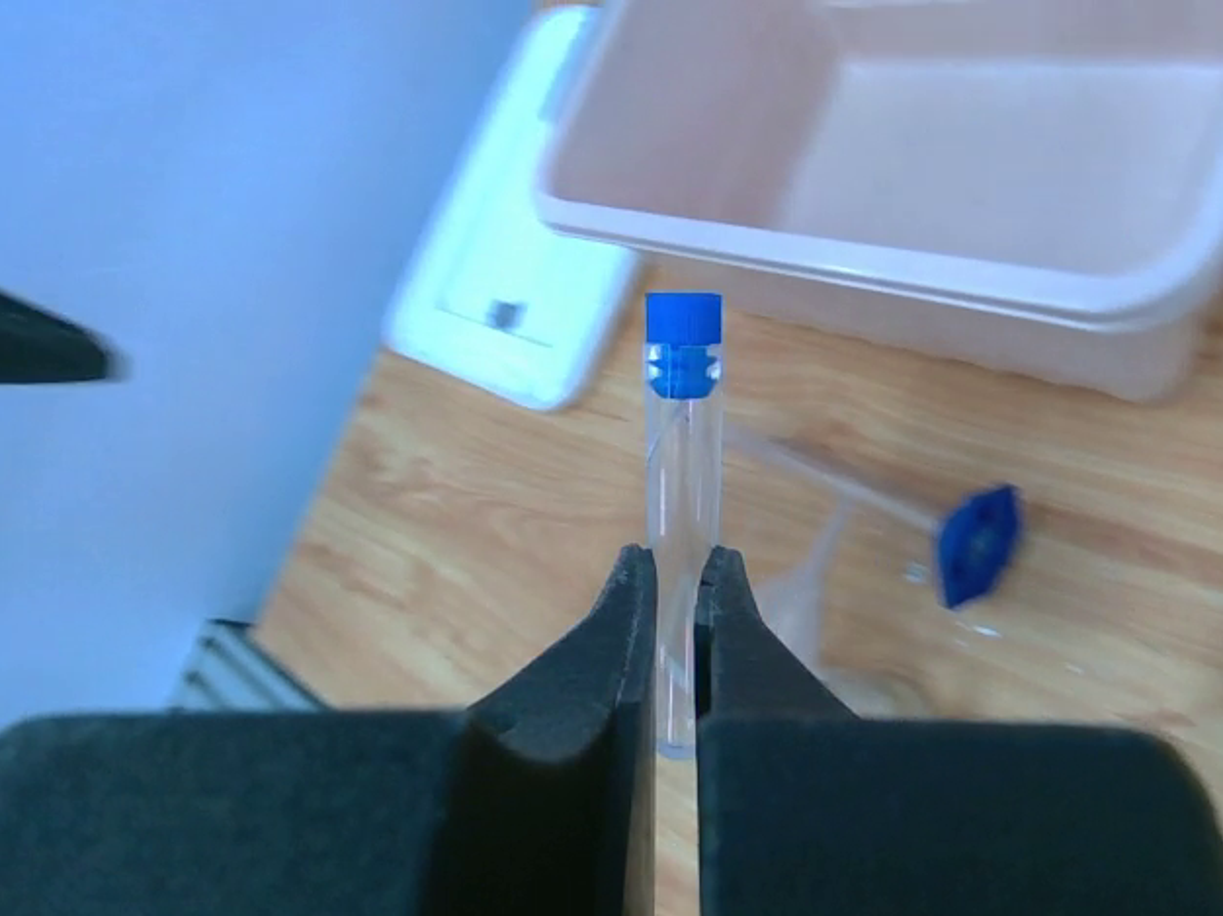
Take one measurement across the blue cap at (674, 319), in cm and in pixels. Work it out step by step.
Actual span ≈ 1.2 cm
Edges: (647, 319), (721, 319)
Apparent span = 721 − 647 = 74 px
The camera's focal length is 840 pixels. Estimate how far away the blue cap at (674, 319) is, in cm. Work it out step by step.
Distance from the camera = focal length × actual span ÷ apparent span = 840 × 1.2 ÷ 74 = 13.6 cm
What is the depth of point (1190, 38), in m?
0.375
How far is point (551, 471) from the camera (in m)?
0.528
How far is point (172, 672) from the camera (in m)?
0.661
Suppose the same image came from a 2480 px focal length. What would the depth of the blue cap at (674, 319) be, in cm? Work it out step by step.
Distance from the camera = focal length × actual span ÷ apparent span = 2480 × 1.2 ÷ 74 = 40.2 cm
